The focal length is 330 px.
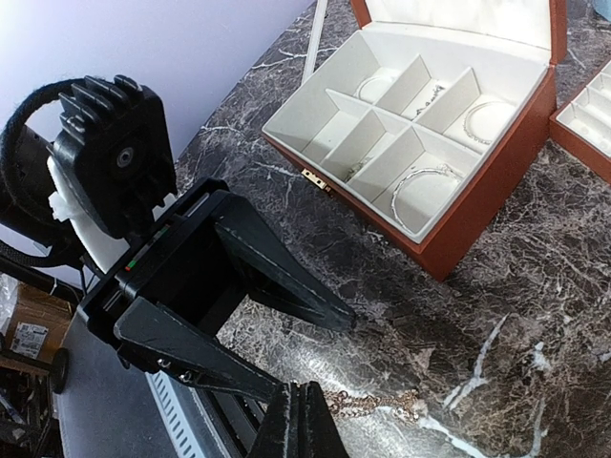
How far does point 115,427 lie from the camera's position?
36.1cm

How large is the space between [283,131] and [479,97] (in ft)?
0.674

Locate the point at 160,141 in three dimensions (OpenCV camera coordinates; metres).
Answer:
(-0.044, -0.029, 0.098)

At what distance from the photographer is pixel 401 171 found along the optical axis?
27.0 centimetres

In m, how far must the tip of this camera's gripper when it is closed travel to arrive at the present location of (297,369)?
0.172

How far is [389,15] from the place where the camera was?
287mm

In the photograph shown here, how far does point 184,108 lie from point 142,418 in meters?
0.577

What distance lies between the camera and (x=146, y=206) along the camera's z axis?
0.353 feet

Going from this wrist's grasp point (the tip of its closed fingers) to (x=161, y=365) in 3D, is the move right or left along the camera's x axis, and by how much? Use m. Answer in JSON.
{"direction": "left", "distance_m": 0.065}

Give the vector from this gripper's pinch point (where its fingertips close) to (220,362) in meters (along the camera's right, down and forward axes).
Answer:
(-0.029, -0.003, 0.019)

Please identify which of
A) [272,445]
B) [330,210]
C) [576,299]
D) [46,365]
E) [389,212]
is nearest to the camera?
[272,445]

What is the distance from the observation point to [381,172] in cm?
26.3

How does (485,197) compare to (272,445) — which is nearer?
(272,445)

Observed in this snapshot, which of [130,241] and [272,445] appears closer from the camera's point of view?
[272,445]

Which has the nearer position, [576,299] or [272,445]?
[272,445]

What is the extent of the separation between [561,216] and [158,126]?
0.802 ft

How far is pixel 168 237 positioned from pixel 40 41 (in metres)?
0.601

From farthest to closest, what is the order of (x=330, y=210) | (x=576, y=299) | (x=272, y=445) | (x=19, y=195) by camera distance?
(x=330, y=210), (x=576, y=299), (x=19, y=195), (x=272, y=445)

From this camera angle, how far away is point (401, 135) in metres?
0.249

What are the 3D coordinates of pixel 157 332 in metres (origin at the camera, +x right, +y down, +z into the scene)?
(-0.054, 0.040, 0.115)

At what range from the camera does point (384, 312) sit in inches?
9.18

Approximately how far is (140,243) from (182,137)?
0.576 meters

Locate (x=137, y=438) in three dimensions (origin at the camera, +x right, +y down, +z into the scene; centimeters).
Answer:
(-20.3, 26.7, 32.6)

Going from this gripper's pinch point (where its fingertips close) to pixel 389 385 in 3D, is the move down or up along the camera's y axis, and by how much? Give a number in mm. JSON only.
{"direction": "down", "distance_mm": 57}

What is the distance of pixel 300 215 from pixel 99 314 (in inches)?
9.17

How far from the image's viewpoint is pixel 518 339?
16.6cm

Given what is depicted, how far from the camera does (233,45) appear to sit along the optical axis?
24.61 inches
